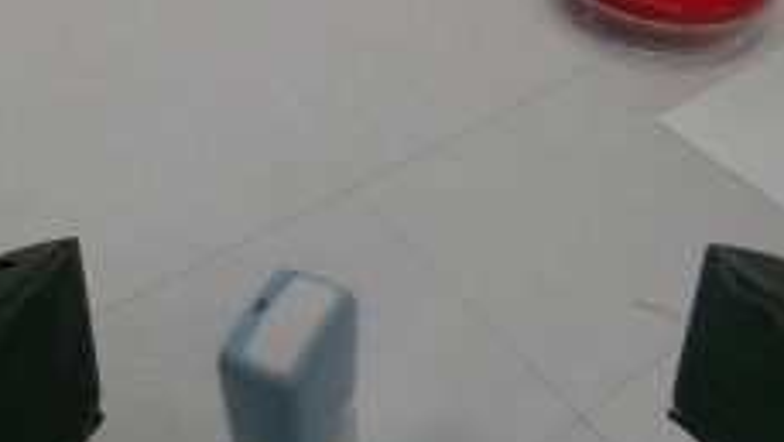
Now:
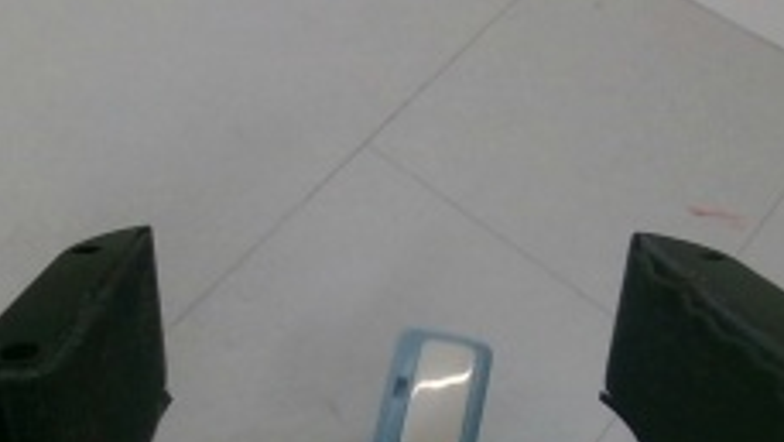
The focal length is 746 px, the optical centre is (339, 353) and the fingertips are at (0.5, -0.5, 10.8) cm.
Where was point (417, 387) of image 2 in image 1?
[275, 308]
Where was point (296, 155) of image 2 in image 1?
[283, 188]
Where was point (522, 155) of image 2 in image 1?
[488, 226]
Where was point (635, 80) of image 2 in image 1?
[609, 187]
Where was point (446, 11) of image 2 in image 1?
[452, 103]
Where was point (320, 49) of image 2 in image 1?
[331, 111]
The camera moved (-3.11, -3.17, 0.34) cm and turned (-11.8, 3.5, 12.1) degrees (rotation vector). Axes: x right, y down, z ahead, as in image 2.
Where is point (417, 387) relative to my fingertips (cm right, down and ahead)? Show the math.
Match in image 1: (275, 308)
Lens distortion: small
Without the rotation = (275, 308) rotated by (11.8, -3.5, -12.1) degrees = (201, 170)
Parallax in y = 170 - 387 = -217 px
Pixels from centre = 170 - 353 = -183 px
Depth = (focal length * move down - pixels from centre * move ahead) / parallax = (746 * (-3.17) - (-183) * 0.34) / (-217) = (-2364.82 - (-62.22)) / (-217) = -2302.6 / (-217) = 10.6 cm
Right of the camera = (x - centre x) * depth / focal length = (417 - 339) * 10.6 / 746 = 1.1 cm
Down from the camera = (y - centre y) * depth / focal length = (387 - 353) * 10.6 / 746 = 0.5 cm
From the fingertips = (right, down, depth) - fingertips = (1.1, 0.5, 10.6) - (0.5, -0.5, 10.8) = (0.6, 1.0, -0.2) cm
Would the fingertips close on that exact spot? yes
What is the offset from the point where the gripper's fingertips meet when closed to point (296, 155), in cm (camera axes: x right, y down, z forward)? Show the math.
Match in image 1: (283, 188)
Lens distortion: small
Without the rotation = (283, 188) rotated by (11.8, -3.5, -12.1) degrees = (178, 38)
Parallax in x = 178 - 296 = -118 px
Pixels from centre = 178 - 339 = -161 px
Depth = (focal length * move right - pixels from centre * move ahead) / parallax = (746 * (-3.11) - (-161) * 0.34) / (-118) = (-2320.06 - (-54.74)) / (-118) = -2265.32 / (-118) = 19.2 cm
Right of the camera = (x - centre x) * depth / focal length = (296 - 339) * 19.2 / 746 = -1.1 cm
Down from the camera = (y - centre y) * depth / focal length = (155 - 353) * 19.2 / 746 = -5.1 cm
From the fingertips = (right, down, depth) - fingertips = (-1.1, -5.1, 19.2) - (0.5, -0.5, 10.8) = (-1.6, -4.6, 8.4) cm
Would the fingertips close on that exact spot? no
